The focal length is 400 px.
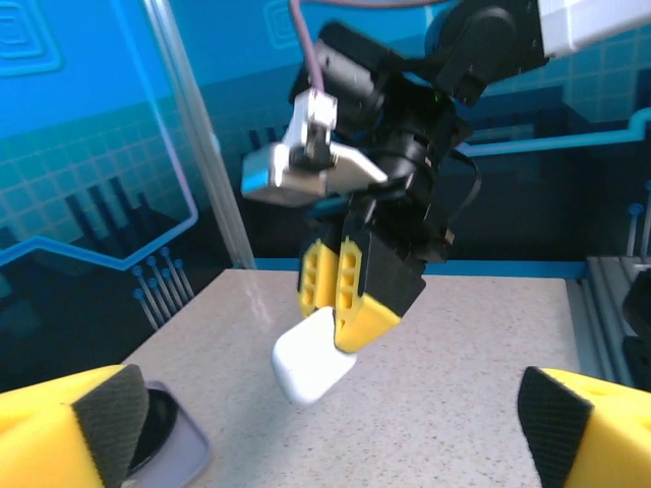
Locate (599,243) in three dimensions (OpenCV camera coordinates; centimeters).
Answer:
(46.3, 0.0, 66.1)

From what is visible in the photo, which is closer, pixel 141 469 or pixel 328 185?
pixel 328 185

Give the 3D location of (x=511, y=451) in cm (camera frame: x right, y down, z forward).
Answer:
(19.3, 21.6, 40.7)

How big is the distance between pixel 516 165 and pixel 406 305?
52.3 centimetres

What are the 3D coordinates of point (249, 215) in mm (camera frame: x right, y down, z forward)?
(-179, -67, 940)

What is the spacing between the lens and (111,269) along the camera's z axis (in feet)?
2.28

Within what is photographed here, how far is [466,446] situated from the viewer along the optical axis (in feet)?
1.39

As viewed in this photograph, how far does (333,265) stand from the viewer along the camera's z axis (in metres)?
0.26

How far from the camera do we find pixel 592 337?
1.749 feet

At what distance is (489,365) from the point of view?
20.28 inches

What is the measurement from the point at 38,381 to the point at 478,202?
0.77 meters

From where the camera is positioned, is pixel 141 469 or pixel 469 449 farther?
pixel 141 469

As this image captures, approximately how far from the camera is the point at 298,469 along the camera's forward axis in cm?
44.3

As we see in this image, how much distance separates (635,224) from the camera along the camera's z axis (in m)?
0.62

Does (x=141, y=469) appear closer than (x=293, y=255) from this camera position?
Yes

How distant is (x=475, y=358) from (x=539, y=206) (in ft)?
1.01

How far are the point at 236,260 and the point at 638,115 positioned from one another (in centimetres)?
82.0

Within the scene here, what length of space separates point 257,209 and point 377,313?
0.73 m

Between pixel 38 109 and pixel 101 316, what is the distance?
0.34 m

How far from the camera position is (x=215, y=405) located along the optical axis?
558 millimetres

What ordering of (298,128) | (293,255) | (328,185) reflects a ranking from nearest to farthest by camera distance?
(298,128), (328,185), (293,255)

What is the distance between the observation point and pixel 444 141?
0.30 metres

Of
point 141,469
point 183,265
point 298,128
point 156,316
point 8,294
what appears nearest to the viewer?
point 298,128
